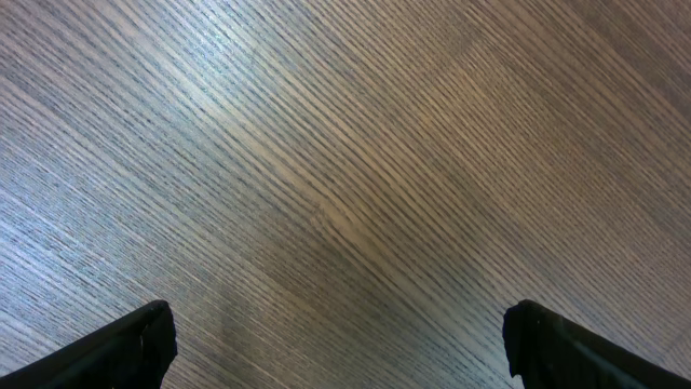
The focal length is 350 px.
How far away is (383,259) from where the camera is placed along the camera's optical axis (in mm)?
142

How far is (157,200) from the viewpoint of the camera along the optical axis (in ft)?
0.428

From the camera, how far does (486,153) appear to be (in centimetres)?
14.4

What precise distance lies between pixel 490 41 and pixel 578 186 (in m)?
0.072

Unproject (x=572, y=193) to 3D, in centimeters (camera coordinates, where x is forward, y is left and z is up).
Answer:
(15.0, -9.7, 0.1)

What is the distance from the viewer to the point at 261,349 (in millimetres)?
139

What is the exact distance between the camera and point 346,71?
135mm

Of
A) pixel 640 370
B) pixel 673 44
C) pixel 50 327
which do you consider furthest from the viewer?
pixel 673 44

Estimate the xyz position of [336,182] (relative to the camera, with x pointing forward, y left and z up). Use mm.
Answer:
(138, 4, 5)

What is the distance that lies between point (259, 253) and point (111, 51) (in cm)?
9.1

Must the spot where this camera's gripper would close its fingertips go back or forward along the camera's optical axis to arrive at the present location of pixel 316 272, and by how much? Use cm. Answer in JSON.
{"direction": "forward", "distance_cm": 4.4}

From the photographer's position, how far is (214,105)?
0.130 m

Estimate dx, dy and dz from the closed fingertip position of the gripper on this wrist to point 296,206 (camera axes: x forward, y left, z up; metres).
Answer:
(0.041, 0.019, 0.029)

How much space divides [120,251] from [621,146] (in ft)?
0.688

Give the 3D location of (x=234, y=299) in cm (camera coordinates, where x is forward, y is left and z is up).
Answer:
(13.6, 4.4, -4.1)

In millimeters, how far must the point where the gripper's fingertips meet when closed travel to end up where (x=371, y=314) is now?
51

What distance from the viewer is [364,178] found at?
0.456 ft

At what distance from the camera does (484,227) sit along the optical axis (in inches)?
5.75

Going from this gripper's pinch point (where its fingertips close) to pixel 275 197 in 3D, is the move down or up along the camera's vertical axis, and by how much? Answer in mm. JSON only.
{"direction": "up", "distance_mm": 33}

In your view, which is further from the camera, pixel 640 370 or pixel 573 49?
pixel 573 49

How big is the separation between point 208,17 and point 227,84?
0.98 inches

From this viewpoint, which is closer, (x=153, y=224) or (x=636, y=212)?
(x=153, y=224)

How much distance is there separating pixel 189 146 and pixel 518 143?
0.430 ft

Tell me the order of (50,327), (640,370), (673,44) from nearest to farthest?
(640,370)
(50,327)
(673,44)

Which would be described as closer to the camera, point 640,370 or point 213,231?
point 640,370

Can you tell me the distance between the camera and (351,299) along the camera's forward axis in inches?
5.57

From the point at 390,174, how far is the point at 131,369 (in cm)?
10.2
